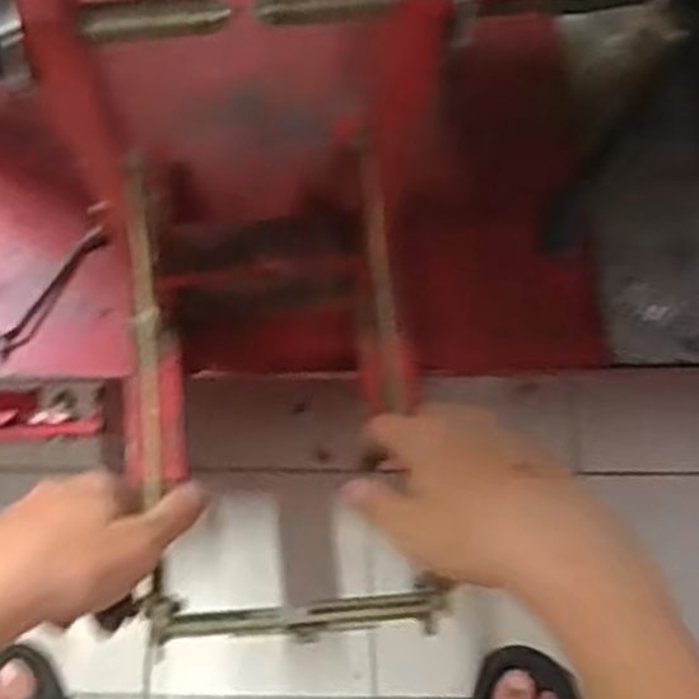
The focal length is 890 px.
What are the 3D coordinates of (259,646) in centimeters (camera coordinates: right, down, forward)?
(-8.0, 25.8, 78.6)

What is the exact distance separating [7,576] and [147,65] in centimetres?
51.3

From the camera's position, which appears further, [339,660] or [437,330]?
[339,660]

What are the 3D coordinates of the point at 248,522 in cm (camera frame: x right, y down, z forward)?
(-9.5, 16.1, 83.4)

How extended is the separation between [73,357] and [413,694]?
0.41 metres

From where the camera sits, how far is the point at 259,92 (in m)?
0.76

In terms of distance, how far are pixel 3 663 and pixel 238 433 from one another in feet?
0.96

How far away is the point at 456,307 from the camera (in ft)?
2.32

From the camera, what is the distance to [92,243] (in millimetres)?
711

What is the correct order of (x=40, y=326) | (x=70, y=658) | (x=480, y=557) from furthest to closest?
(x=70, y=658)
(x=40, y=326)
(x=480, y=557)

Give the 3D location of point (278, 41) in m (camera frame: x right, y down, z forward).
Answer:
(-0.062, -0.268, 0.756)

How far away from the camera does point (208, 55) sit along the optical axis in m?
0.75

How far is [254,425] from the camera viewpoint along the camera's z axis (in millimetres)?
883

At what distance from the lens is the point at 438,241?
71.6 centimetres

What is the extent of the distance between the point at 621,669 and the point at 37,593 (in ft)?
0.72

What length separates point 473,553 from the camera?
35.9 centimetres

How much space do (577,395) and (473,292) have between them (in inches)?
9.11

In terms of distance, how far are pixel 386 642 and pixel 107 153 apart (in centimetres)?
52.6

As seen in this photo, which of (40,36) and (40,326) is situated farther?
(40,326)

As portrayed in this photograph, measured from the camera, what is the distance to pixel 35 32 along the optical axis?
0.35 metres

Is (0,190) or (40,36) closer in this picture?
(40,36)

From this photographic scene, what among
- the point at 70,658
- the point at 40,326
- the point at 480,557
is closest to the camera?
the point at 480,557

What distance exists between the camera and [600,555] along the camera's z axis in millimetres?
341
